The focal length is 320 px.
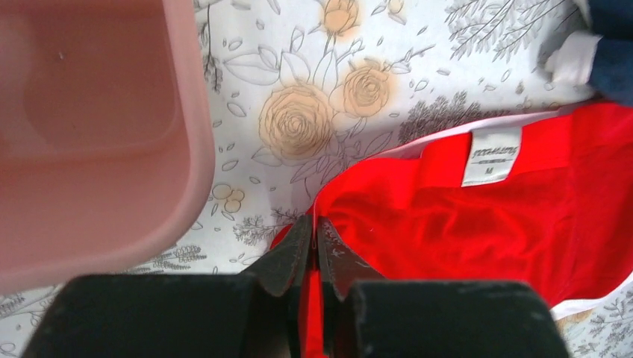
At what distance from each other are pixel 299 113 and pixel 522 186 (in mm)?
163

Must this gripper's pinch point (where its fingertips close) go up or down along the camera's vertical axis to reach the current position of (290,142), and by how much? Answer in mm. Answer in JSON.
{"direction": "up", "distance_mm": 40}

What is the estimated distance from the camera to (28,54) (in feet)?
0.392

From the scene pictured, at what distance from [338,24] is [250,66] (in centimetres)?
4.7

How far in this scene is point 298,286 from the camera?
0.074 metres

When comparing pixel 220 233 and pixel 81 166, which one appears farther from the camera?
pixel 220 233

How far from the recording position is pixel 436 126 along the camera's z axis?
190 mm

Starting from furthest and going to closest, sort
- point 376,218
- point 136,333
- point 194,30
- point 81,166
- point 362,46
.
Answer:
point 376,218 → point 362,46 → point 81,166 → point 194,30 → point 136,333

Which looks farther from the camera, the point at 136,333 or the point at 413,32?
the point at 413,32

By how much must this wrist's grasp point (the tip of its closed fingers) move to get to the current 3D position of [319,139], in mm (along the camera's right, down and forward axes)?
(3, -42, 21)

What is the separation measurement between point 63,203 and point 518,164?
0.235m

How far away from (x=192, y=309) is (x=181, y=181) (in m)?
0.050

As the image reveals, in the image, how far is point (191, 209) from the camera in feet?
0.249

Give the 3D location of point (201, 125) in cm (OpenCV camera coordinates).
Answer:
(-2.6, -1.2, 7.0)

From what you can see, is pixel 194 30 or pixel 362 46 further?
pixel 362 46

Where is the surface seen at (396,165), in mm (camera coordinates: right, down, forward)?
(43, -9, 174)

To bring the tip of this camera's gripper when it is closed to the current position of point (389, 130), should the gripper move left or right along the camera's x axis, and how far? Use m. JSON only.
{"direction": "right", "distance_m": 0.042}

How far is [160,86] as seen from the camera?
0.136m

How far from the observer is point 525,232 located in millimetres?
230

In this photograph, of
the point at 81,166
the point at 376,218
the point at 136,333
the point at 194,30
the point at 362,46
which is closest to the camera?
the point at 136,333

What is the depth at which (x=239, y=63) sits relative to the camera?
0.146 meters

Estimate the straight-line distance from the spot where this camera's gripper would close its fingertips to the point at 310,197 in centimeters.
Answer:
3.3

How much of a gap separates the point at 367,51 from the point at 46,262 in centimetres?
15.1

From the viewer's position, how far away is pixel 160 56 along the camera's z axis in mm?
132

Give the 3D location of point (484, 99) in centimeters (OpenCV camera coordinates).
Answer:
(10.1, -5.1, 19.5)

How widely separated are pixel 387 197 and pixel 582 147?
0.506ft

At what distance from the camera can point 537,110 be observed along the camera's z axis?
0.691ft
